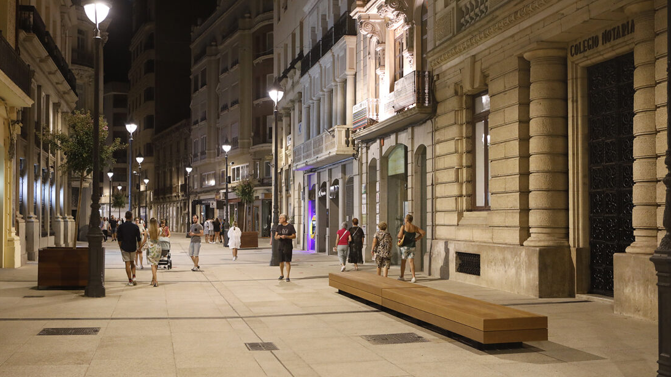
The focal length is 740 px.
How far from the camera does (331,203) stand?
3418 centimetres

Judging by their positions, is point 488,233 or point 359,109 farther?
point 359,109

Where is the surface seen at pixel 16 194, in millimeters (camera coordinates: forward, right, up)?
(24158, -10448, -211)

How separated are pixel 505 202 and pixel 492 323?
26.6 ft

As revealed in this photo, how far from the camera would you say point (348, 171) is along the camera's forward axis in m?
31.8

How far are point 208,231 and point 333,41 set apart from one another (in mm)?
20953

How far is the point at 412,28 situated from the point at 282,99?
74.9 feet

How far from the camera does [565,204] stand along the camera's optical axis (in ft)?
51.3

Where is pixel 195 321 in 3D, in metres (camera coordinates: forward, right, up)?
(11.95, -2.28, -2.16)

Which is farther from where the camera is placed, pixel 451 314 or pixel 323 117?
pixel 323 117

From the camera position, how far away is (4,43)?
19949mm

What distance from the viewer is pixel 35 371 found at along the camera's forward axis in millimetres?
7852

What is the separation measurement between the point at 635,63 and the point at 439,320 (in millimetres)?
5888

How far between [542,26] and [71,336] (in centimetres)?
1083

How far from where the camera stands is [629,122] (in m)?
13.7

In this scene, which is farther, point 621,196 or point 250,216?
point 250,216

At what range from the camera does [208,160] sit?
69506 millimetres

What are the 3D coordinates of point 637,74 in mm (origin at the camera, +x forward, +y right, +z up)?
(12530, 5109, 1933)

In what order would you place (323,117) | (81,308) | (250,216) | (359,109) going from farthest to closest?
(250,216) > (323,117) > (359,109) > (81,308)

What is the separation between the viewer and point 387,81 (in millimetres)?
25745

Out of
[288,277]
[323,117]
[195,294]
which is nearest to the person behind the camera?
[195,294]

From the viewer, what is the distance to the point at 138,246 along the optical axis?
19.3m

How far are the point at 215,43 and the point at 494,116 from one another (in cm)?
5394
